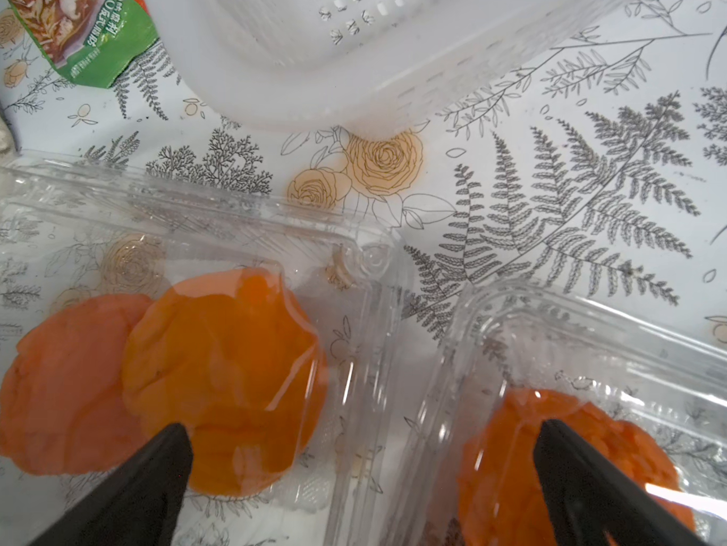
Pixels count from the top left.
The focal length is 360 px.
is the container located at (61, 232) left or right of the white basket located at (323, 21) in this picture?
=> Left
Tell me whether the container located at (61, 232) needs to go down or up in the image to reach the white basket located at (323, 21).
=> Up
